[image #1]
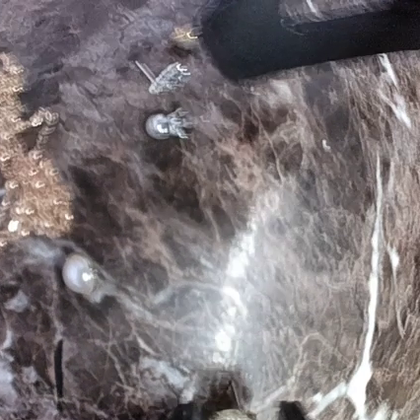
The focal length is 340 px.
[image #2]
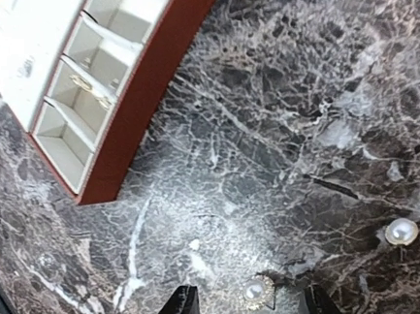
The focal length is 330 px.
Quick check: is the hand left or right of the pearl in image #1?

right

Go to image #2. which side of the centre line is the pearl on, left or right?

right

